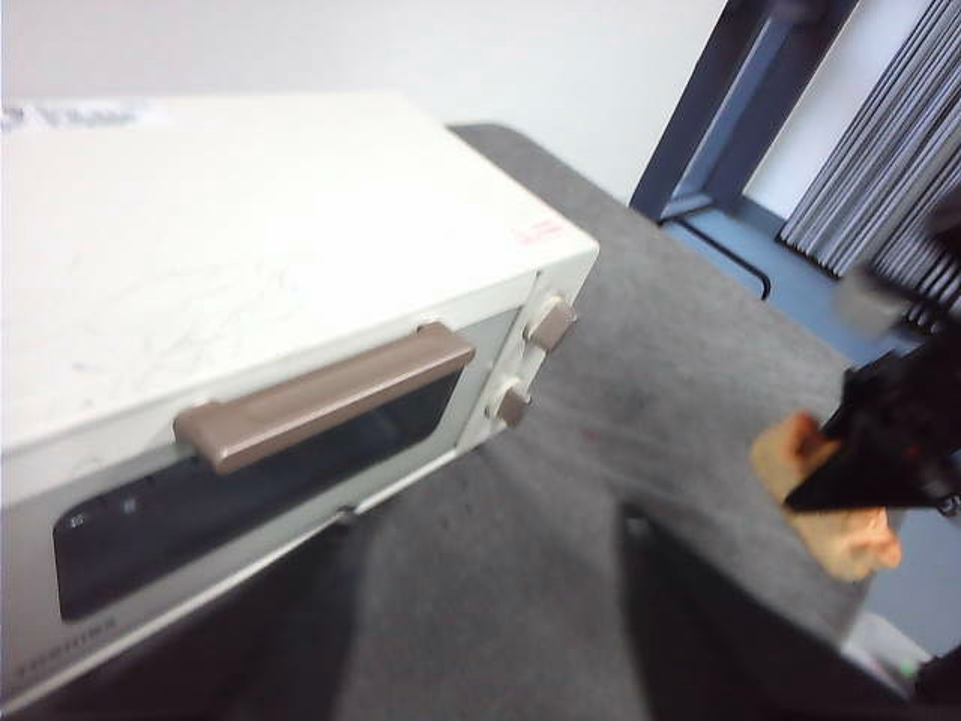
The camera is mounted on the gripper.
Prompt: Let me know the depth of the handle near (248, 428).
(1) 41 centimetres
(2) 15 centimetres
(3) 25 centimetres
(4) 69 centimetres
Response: 3

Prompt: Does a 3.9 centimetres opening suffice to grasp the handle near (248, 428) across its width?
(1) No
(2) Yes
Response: 2

